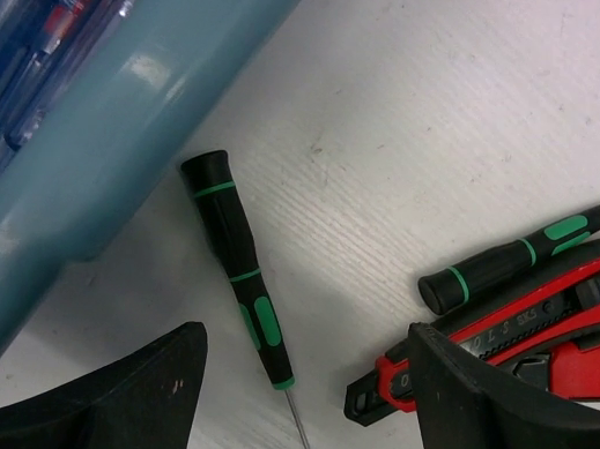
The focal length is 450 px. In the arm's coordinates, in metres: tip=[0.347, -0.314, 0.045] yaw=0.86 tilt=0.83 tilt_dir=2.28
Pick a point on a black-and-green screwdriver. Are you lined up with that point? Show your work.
Black-and-green screwdriver: pixel (244, 289)
Spot straight below the gripper: (293, 316)
Gap right in the picture ≈ -0.020 m
Gap up in the picture ≈ 0.012 m
Picture right, in the arm's axes = (cos(yaw), sin(yaw)) = (cos(0.86), sin(0.86)) = (0.652, 0.758)
Picture up, in the arm's axes = (-sin(yaw), cos(yaw)) = (-0.758, 0.652)
Move = gap right * picture right + gap up * picture up = -0.020 * (0.652, 0.758) + 0.012 * (-0.758, 0.652) = (-0.022, -0.007) m
Target = tip + move = (0.347, -0.314) + (-0.022, -0.007) = (0.325, -0.321) m
Distance to move = sqrt((-0.022)^2 + (-0.007)^2) = 0.023 m
Lined up (within 0.02 m)? 0.023 >= 0.02, so no
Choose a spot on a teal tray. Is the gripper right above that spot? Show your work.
Teal tray: pixel (88, 173)
Spot straight below the gripper: (293, 316)
Gap right in the picture ≈ -0.048 m
Gap up in the picture ≈ 0.042 m
Picture right, in the arm's axes = (cos(yaw), sin(yaw)) = (cos(0.86), sin(0.86)) = (0.652, 0.758)
Picture up, in the arm's axes = (-sin(yaw), cos(yaw)) = (-0.758, 0.652)
Move = gap right * picture right + gap up * picture up = -0.048 * (0.652, 0.758) + 0.042 * (-0.758, 0.652) = (-0.063, -0.009) m
Target = tip + move = (0.347, -0.314) + (-0.063, -0.009) = (0.284, -0.323) m
Distance to move = sqrt((-0.063)^2 + (-0.009)^2) = 0.064 m
Lined up (within 0.02 m)? 0.064 >= 0.02, so no
